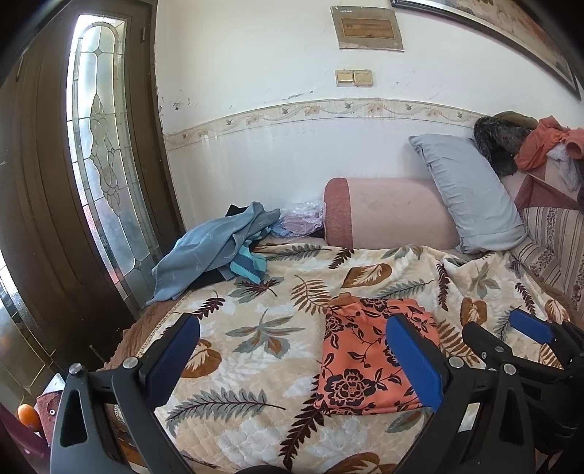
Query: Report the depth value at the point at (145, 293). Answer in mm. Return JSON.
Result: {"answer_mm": 950}
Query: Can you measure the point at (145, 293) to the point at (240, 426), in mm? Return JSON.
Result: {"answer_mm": 924}
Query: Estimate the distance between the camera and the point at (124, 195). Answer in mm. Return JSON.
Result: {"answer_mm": 812}
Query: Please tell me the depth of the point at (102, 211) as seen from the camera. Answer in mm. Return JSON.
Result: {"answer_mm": 695}
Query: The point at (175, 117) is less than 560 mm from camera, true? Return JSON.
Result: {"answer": false}
